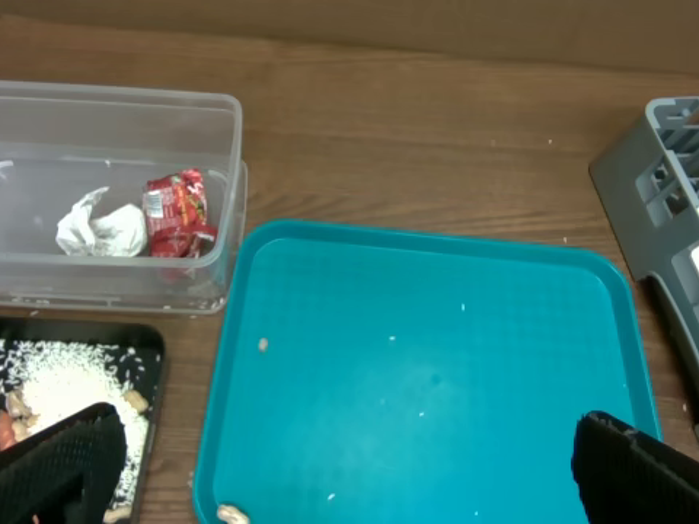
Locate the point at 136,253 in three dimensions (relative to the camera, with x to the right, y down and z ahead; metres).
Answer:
(-0.211, -0.008, 0.466)

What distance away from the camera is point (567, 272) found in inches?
20.32

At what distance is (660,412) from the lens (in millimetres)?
457

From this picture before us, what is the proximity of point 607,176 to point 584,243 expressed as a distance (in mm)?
89

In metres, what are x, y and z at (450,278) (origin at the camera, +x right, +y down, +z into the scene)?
(0.107, 0.018, 0.501)

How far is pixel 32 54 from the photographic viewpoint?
60.8 cm

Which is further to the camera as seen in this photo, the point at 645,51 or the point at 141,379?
the point at 645,51

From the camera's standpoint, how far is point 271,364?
446 mm

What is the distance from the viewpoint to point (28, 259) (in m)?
0.373

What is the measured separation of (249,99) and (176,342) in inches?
12.68

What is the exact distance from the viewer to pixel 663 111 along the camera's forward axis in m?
0.508

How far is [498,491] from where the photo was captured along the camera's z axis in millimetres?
412

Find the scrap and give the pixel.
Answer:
(230, 513)

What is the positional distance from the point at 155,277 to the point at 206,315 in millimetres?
76

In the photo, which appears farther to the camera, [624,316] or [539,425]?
[624,316]

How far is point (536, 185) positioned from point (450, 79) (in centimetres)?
19.3

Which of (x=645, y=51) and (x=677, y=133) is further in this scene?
(x=645, y=51)

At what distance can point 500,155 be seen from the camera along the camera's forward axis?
0.588m
